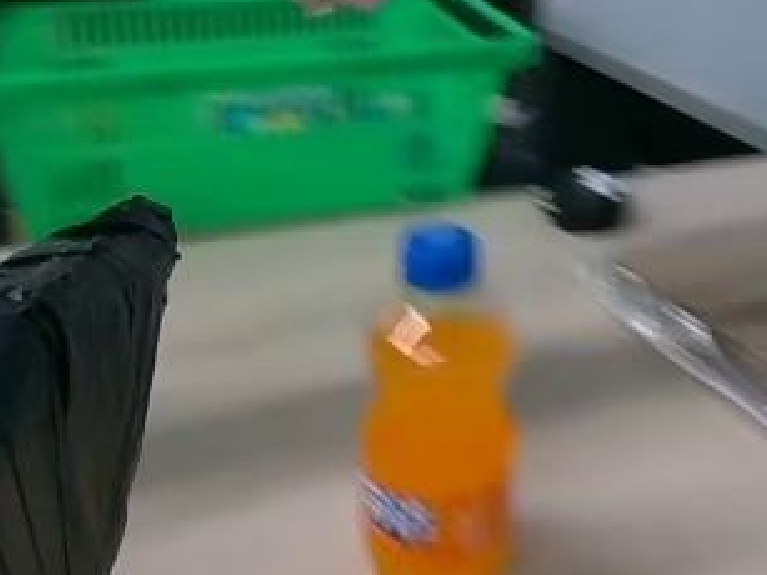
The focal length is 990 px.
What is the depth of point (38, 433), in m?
0.067
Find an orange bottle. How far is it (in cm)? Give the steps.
Position in the image: (438, 423)
Edge pixels: (365, 415), (513, 423)
Size in pixels = √((513 − 365)² + (423 − 415)²) = 148 px
Actual size ≈ 5.4 cm
Distance from the camera = focal length × actual size / size in pixels = 990 × 5.4 / 148 = 36.1 cm
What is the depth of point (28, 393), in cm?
6.7
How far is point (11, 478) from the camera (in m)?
0.064
